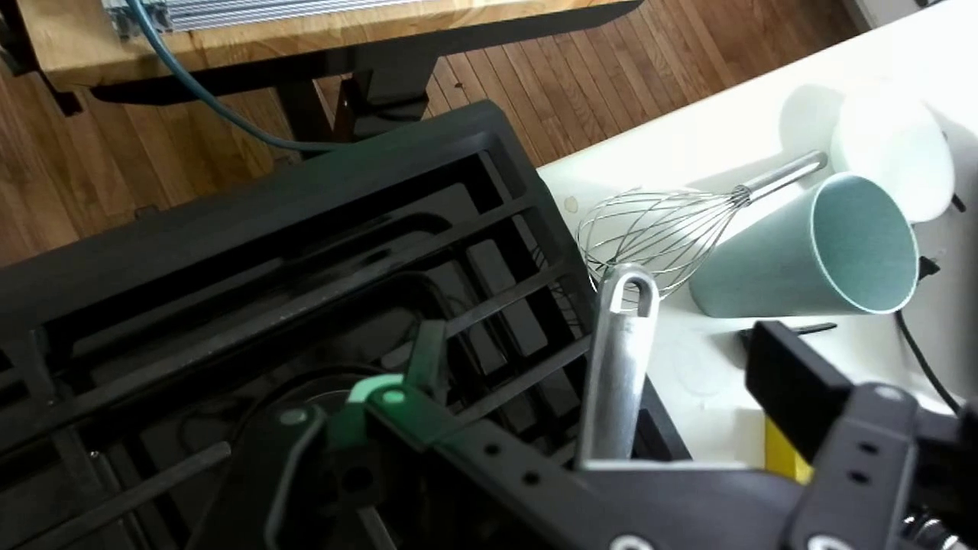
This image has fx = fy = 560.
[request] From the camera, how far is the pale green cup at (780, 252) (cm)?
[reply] 34.4 cm
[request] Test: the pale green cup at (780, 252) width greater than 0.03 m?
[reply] yep
